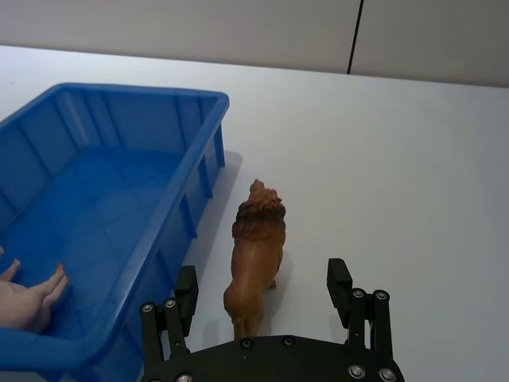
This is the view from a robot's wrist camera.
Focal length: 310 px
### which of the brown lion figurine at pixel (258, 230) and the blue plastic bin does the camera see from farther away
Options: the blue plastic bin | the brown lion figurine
the blue plastic bin

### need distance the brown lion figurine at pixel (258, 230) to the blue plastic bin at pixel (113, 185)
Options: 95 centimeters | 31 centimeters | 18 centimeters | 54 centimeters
18 centimeters

